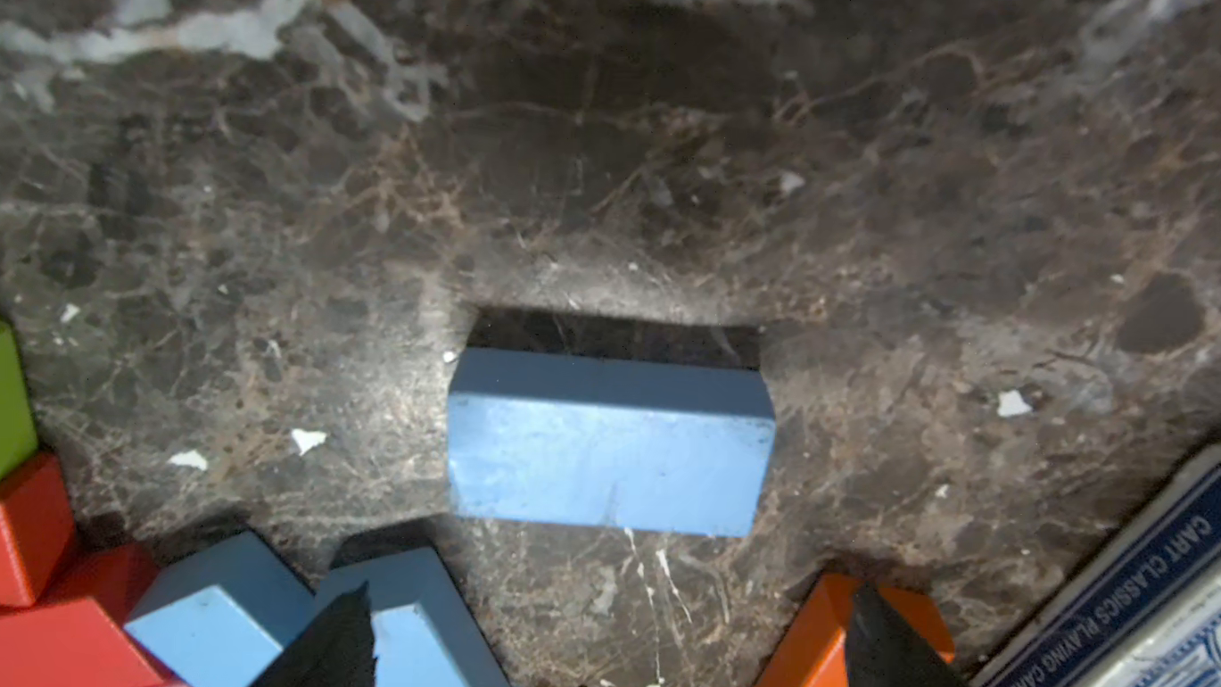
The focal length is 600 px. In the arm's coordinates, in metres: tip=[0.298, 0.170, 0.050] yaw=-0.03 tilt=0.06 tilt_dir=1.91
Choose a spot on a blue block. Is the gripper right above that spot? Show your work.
Blue block: at (604, 443)
Spot straight below the gripper: (611, 501)
Offset right in the picture ≈ -0.001 m
Offset up in the picture ≈ 0.013 m
Picture right, in the arm's axes = (cos(yaw), sin(yaw)) = (cos(-0.03), sin(-0.03)) = (1.000, -0.030)
Picture up, in the arm's axes = (-sin(yaw), cos(yaw)) = (0.030, 1.000)
Move = offset right × picture right + offset up × picture up = -0.001 × (1.000, -0.030) + 0.013 × (0.030, 1.000) = (-0.001, 0.013) m
Goal = tip + move = (0.298, 0.170) + (-0.001, 0.013) = (0.297, 0.183) m
Length of the move = √((-0.001)² + 0.013²) = 0.013 m
Lined up (within 0.02 m)? 0.013 < 0.02, so yes
